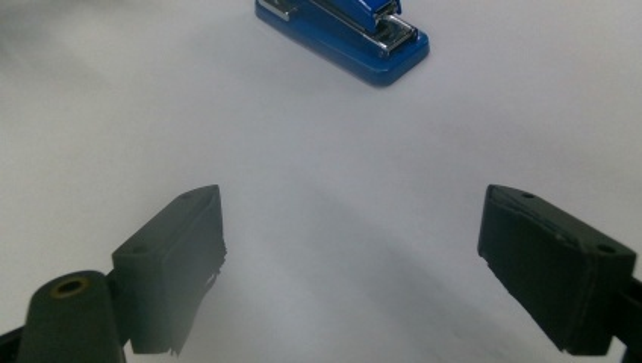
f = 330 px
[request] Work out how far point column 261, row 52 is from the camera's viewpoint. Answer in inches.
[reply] 9.0
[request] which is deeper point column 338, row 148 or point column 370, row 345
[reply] point column 338, row 148
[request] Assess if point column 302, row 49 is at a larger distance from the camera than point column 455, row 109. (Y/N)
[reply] Y
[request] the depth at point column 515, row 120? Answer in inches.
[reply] 6.9
